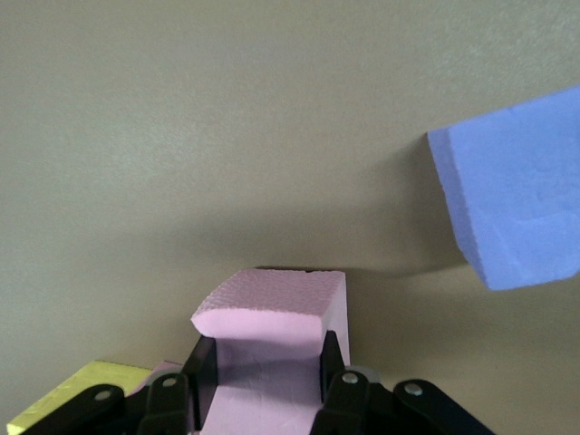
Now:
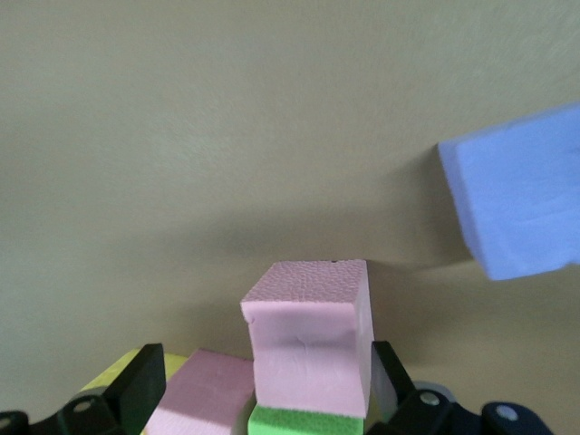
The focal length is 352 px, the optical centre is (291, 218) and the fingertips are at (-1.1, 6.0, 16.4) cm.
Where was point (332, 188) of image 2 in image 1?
[309, 182]
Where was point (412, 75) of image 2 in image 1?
[399, 54]
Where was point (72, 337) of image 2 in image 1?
[27, 347]
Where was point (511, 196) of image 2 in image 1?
[513, 190]
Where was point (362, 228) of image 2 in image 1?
[342, 229]
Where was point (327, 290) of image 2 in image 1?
[293, 300]
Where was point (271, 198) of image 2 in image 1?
[241, 193]
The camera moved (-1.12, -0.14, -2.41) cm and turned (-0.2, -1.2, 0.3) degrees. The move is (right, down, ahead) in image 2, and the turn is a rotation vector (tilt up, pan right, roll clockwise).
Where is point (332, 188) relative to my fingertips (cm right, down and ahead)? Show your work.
Same point in image 1: (309, 182)
Lens distortion: small
Without the rotation = (309, 182) rotated by (0.2, 1.2, -0.3) degrees = (316, 181)
Parallax in x = 316 − 332 = -16 px
Pixels from centre = 316 − 291 = 25 px
Depth = (focal length × move right − pixels from centre × move ahead) / parallax = (352 × (-1.12) − 25 × (-2.41)) / (-16) = (-394.24 − (-60.25)) / (-16) = -333.99 / (-16) = 20.9 cm
Right of the camera = (x − centre x) × depth / focal length = (332 − 291) × 20.9 / 352 = 2.4 cm
Down from the camera = (y − centre y) × depth / focal length = (188 − 218) × 20.9 / 352 = -1.8 cm
From the fingertips = (right, down, depth) − fingertips = (2.4, -1.8, 20.9) − (-1.1, 6.0, 16.4) = (3.5, -7.8, 4.5) cm
Is that point where the fingertips would close? no
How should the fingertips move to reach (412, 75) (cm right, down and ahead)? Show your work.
Same point in image 1: (399, 54)
Lens distortion: small
Without the rotation = (399, 54) rotated by (0.2, 1.2, -0.3) degrees = (406, 51)
Parallax in y = 51 − 75 = -24 px
Pixels from centre = 51 − 218 = -167 px
Depth = (focal length × move down − pixels from centre × move ahead) / parallax = (352 × (-0.14) − (-167) × (-2.41)) / (-24) = (-49.28 − 402.47) / (-24) = -451.75 / (-24) = 18.8 cm
Right of the camera = (x − centre x) × depth / focal length = (412 − 291) × 18.8 / 352 = 6.5 cm
Down from the camera = (y − centre y) × depth / focal length = (75 − 218) × 18.8 / 352 = -7.6 cm
From the fingertips = (right, down, depth) − fingertips = (6.5, -7.6, 18.8) − (-1.1, 6.0, 16.4) = (7.6, -13.6, 2.4) cm
Is that point where the fingertips would close? no
